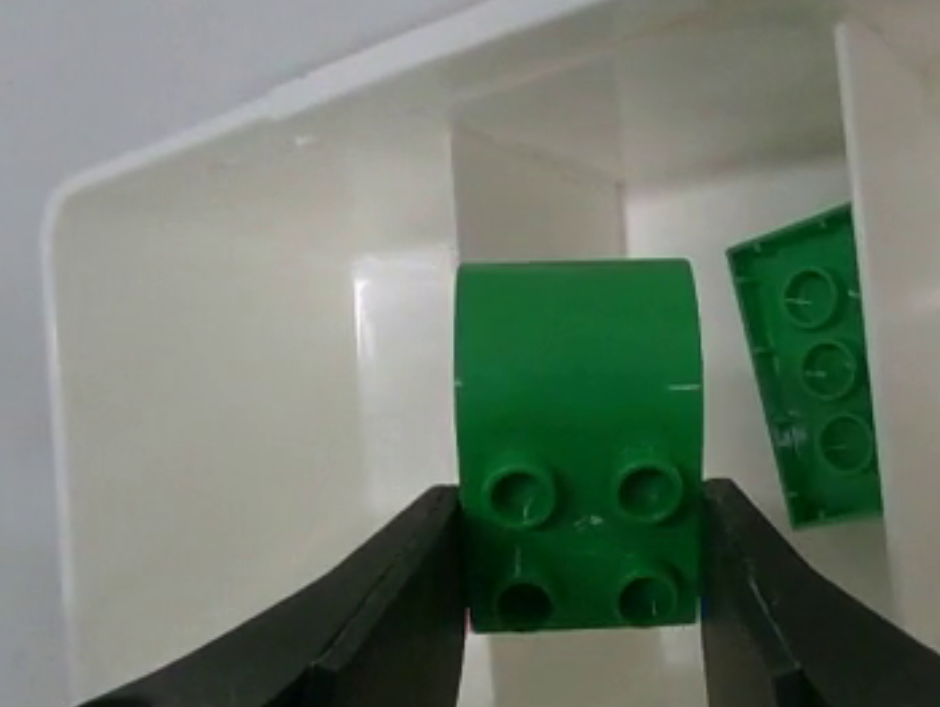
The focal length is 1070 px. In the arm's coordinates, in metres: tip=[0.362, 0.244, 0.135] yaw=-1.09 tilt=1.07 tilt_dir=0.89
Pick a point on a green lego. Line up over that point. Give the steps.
Green lego: at (576, 353)
Going straight down, the gripper lands at: (583, 505)
Gap right in the picture: about 0.010 m
Gap up in the picture: about 0.020 m
Picture right, in the arm's axes = (cos(yaw), sin(yaw)) = (cos(-1.09), sin(-1.09)) = (0.462, -0.887)
Picture up, in the arm's axes = (-sin(yaw), cos(yaw)) = (0.887, 0.462)
Move = gap right * picture right + gap up * picture up = 0.010 * (0.462, -0.887) + 0.020 * (0.887, 0.462) = (0.022, 0.000) m
New position = tip + move = (0.362, 0.244) + (0.022, 0.000) = (0.384, 0.244) m
Distance to move = sqrt(0.022^2 + 0.000^2) = 0.022 m
Lined up to begin with (within 0.02 m)? 0.022 >= 0.02, so no
